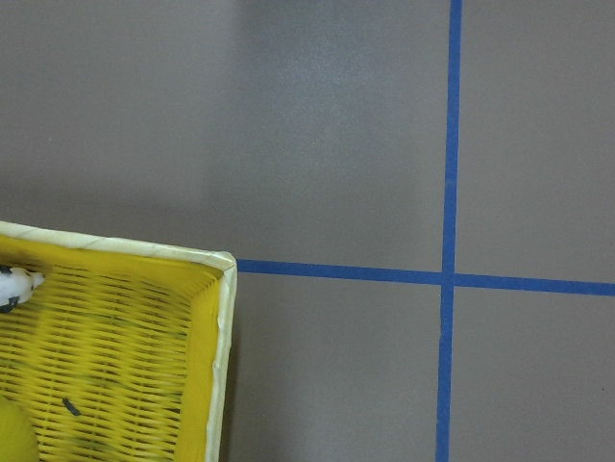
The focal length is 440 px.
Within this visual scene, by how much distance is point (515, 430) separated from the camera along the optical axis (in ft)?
1.117

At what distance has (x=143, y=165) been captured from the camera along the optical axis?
0.363 metres

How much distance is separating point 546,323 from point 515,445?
0.096 metres

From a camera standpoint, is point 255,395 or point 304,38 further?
point 304,38

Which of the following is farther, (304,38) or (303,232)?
(304,38)

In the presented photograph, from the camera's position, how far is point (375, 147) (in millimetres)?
369

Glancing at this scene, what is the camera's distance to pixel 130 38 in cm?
37.6

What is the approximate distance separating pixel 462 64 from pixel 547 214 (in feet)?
0.475

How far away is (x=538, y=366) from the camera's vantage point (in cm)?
34.7

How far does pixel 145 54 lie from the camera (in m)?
0.375

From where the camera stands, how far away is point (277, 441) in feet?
1.086

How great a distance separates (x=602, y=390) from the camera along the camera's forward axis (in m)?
0.346

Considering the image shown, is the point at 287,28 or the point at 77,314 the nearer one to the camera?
the point at 77,314

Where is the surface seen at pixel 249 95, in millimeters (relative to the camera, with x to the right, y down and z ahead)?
(-49, -112, 372)

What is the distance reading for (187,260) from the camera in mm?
279

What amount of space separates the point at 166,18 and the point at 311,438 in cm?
36.2

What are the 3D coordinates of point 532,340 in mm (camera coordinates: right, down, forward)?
(178, 87, 350)

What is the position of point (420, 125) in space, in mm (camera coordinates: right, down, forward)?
(94, -87, 372)

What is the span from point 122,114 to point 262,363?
0.233 metres

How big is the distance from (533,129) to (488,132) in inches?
1.53

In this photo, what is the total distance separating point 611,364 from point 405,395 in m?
0.166
